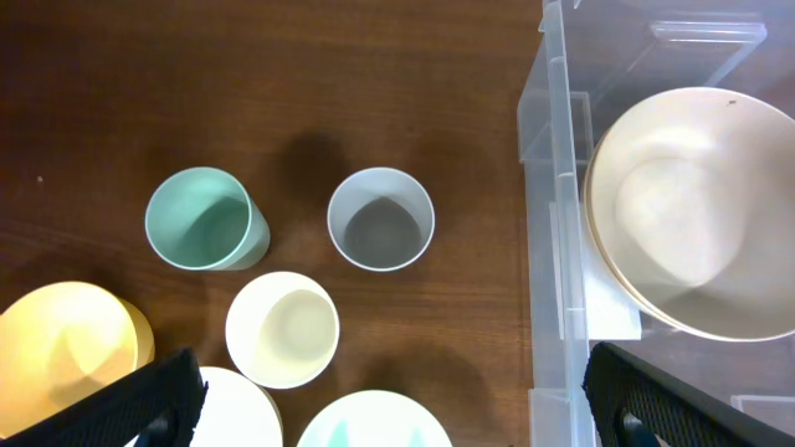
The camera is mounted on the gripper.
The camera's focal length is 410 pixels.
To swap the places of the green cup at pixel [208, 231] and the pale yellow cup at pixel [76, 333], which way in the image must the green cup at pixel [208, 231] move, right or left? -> left
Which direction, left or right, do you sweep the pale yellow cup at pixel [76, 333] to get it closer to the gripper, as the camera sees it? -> right
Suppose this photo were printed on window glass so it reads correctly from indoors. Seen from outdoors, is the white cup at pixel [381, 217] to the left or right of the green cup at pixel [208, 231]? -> left
